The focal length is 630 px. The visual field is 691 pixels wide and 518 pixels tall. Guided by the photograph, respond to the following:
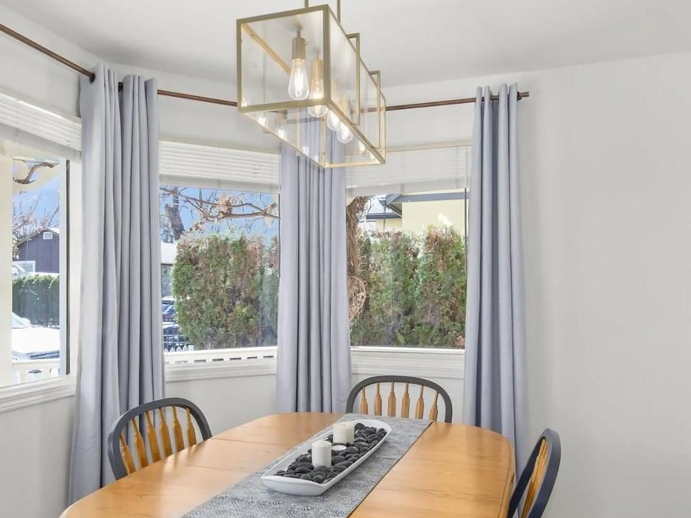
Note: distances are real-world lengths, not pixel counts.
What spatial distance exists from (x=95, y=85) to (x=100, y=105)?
0.35 feet

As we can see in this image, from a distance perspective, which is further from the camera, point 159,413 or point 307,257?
point 307,257

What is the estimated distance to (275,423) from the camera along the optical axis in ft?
8.54

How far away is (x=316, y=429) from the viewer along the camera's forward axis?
2510 mm

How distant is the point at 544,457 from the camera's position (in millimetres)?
1887

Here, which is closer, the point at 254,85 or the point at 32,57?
the point at 254,85

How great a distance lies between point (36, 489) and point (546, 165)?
2.87 meters

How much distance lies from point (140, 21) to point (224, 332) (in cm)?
173

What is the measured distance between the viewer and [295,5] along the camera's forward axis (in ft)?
8.55

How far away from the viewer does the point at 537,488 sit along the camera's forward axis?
1.86 m

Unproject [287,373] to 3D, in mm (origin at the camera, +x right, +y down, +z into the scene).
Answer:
(-327, 643, 3484)

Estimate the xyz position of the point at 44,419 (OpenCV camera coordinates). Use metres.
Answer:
(-1.32, 0.70, 2.69)

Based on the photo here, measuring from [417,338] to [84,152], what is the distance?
6.67ft

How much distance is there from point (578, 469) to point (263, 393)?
68.3 inches

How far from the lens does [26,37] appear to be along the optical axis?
2.60 m

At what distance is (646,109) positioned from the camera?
3.17 m

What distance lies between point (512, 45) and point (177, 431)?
89.9 inches

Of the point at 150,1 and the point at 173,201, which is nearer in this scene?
the point at 150,1

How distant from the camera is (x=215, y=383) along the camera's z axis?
3473 mm

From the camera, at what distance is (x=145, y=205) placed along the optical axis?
3.10 meters

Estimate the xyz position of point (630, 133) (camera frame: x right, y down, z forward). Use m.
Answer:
(1.42, -0.62, 3.19)

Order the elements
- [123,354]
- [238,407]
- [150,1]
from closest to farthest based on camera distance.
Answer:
[150,1], [123,354], [238,407]

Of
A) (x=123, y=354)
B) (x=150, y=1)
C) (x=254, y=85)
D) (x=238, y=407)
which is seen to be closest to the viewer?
(x=254, y=85)
